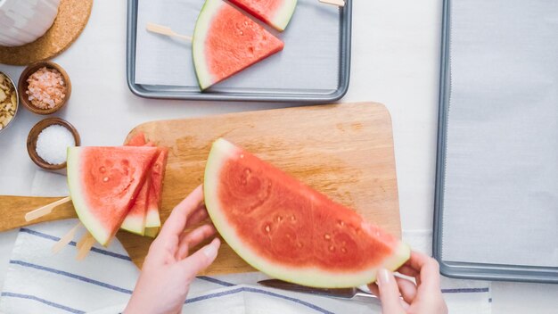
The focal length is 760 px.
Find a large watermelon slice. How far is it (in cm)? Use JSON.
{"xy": [291, 225], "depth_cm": 86.7}
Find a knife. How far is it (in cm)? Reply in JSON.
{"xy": [322, 291], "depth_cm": 89.9}
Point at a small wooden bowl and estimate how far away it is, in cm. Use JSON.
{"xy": [36, 136], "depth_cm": 90.6}
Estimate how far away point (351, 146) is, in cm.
90.8
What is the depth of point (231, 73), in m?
0.91
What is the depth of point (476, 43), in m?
0.91
